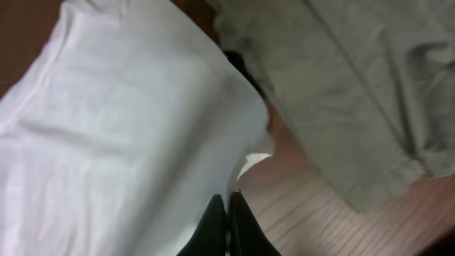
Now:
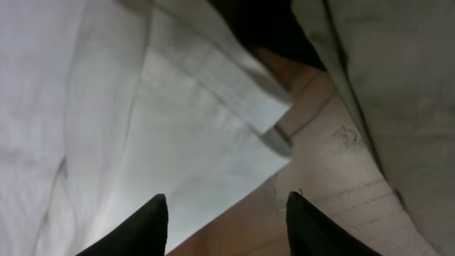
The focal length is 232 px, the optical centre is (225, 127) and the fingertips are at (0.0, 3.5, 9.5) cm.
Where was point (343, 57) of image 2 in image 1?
[271, 87]
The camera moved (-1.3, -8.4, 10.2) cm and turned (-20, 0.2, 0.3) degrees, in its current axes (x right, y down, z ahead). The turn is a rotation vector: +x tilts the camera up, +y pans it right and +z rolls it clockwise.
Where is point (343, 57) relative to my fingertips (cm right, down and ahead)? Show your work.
Same point in image 1: (271, 87)
Lens distortion: small
Without the rotation = (271, 87) rotated by (20, -0.2, -0.3) degrees = (276, -6)
Disparity in x = 276 - 343 = -67 px
Pixels from centre = 276 - 225 = 51 px
Depth = (focal length × move right - pixels from centre × move ahead) / disparity = (232 × (-1.3) - 51 × 10.2) / (-67) = (-301.6 - 520.2) / (-67) = -821.8 / (-67) = 12.3 cm
Right of the camera = (x - centre x) × depth / focal length = (343 - 225) × 12.3 / 232 = 6.3 cm
Down from the camera = (y - centre y) × depth / focal length = (57 - 127) × 12.3 / 232 = -3.7 cm
Offset = (right, down, depth) - fingertips = (6.3, -3.7, 12.3) - (0.0, 3.5, 9.5) = (6.3, -7.2, 2.8) cm
Between the fingers? no
